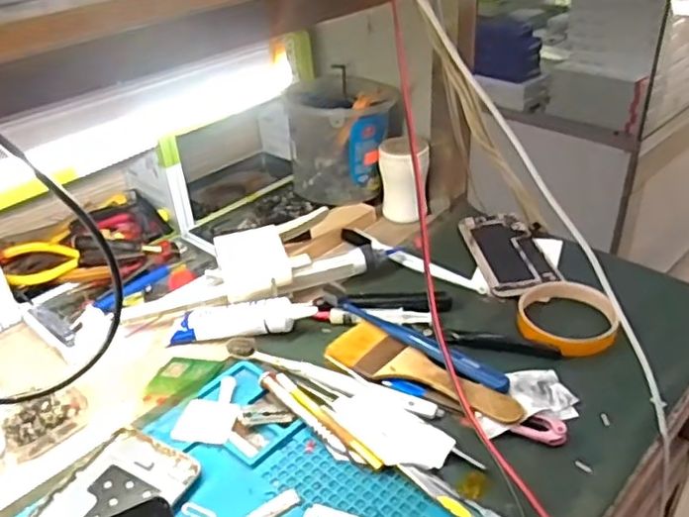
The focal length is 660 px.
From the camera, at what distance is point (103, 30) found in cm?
40.2

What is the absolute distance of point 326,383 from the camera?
516mm

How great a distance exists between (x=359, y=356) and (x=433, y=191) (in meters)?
0.277

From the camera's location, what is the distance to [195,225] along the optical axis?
2.376 feet

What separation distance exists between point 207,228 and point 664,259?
1958 mm

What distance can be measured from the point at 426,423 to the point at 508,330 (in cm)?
13.6

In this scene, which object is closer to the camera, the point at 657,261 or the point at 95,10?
the point at 95,10

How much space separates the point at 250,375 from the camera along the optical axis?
0.527m

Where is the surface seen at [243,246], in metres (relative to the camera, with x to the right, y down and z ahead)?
(-0.095, -0.012, 0.615)

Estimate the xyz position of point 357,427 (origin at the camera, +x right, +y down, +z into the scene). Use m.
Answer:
(0.010, 0.121, 0.470)

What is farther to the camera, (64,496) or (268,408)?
(268,408)

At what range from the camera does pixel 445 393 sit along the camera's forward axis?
19.72 inches

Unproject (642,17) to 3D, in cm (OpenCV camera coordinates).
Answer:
(51.0, -41.2, 112.0)

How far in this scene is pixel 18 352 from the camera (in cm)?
58.4

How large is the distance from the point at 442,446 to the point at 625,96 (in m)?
0.912

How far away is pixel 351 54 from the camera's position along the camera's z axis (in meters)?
0.763

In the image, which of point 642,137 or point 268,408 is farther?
point 642,137

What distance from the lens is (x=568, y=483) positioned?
0.440 metres

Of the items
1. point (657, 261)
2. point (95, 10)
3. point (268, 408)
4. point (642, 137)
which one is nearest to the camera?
point (95, 10)

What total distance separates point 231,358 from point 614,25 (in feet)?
3.253

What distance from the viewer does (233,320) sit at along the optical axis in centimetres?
57.3

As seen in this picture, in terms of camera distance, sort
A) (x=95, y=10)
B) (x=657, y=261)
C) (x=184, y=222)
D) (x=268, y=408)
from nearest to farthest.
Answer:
(x=95, y=10)
(x=268, y=408)
(x=184, y=222)
(x=657, y=261)
